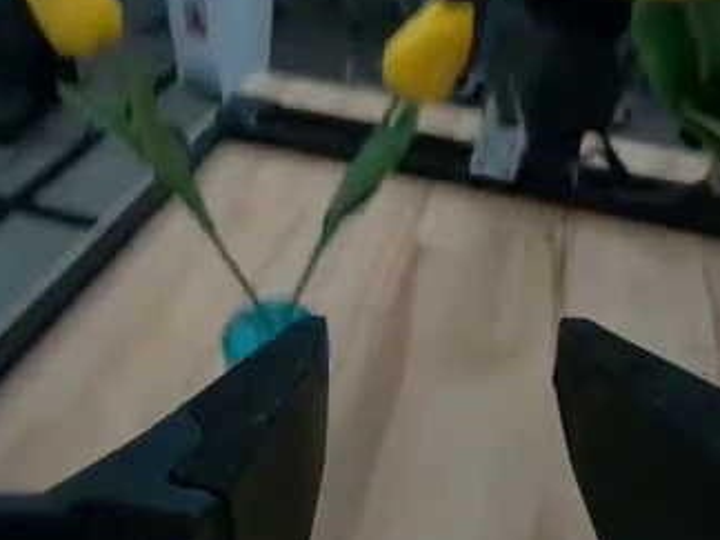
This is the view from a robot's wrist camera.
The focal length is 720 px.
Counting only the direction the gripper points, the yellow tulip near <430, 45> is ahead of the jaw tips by 21.1 centimeters.
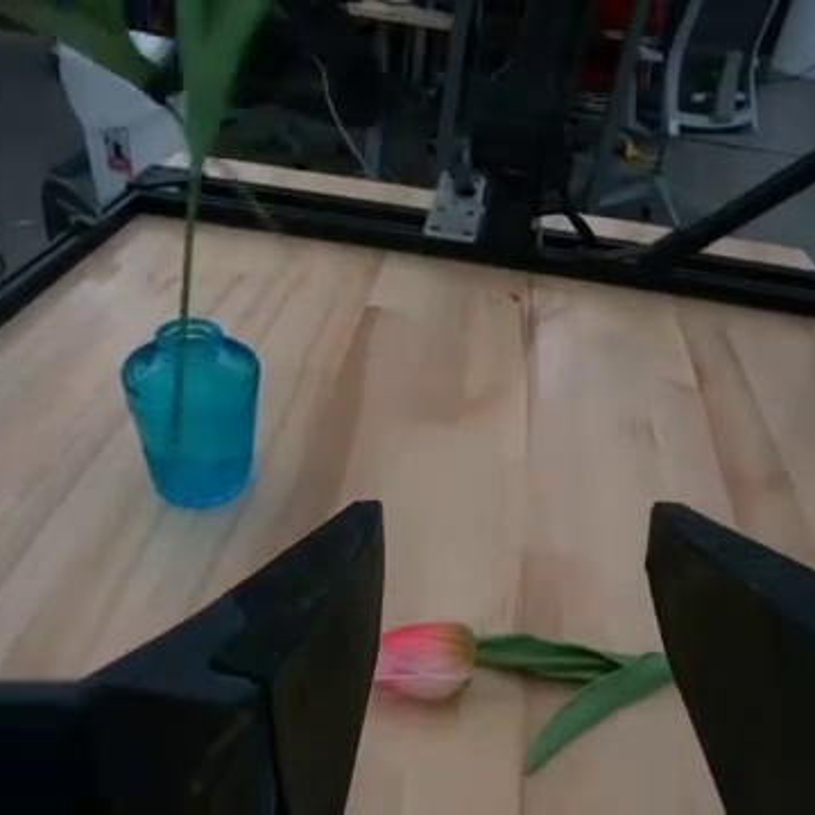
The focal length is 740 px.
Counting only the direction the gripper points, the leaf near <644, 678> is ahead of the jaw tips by 19.5 centimeters.
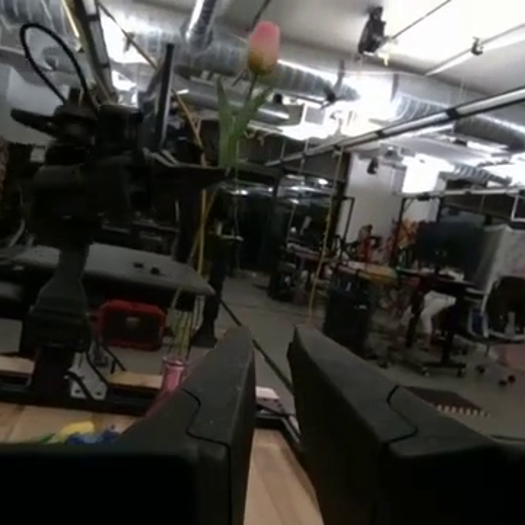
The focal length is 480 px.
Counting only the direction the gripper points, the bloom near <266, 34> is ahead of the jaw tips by 41.4 centimeters.
